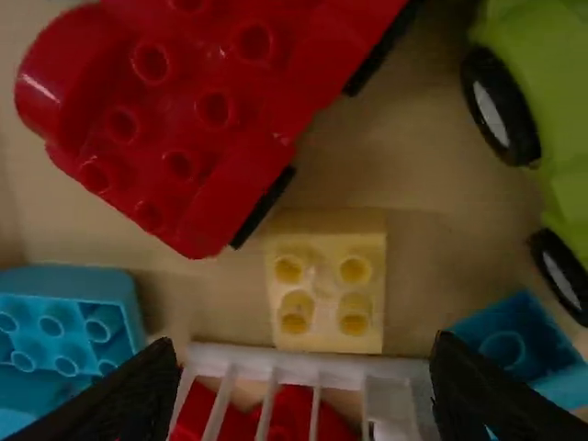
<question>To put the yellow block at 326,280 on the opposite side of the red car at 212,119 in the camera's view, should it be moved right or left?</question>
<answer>left</answer>
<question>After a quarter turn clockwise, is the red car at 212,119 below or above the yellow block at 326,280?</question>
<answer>above</answer>
